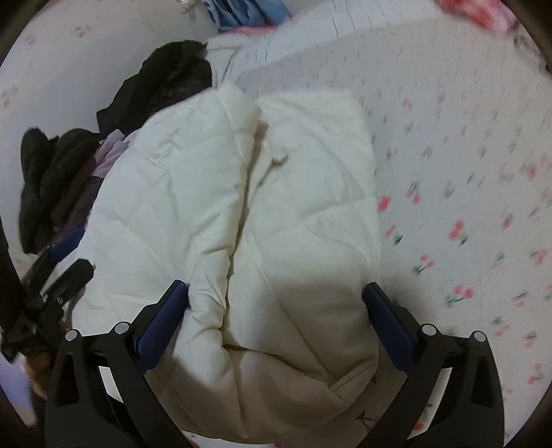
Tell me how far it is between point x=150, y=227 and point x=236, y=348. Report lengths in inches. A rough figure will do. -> The distance separating point x=150, y=227 and point x=236, y=348 is roughly 4in.
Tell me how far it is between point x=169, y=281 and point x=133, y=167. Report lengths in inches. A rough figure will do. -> The distance separating point x=169, y=281 and point x=133, y=167 is roughly 4in.
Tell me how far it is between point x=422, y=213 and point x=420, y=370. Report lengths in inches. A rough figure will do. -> The distance separating point x=422, y=213 and point x=420, y=370 is roughly 4in.
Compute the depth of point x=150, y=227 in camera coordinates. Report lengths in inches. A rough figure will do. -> In camera coordinates, point x=150, y=227 has a depth of 5in.
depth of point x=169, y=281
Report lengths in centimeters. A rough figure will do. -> From the viewpoint of this photo, point x=169, y=281 is 11cm away.
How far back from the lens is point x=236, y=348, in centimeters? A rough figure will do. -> Relative to the camera, point x=236, y=348 sits at a depth of 9cm.
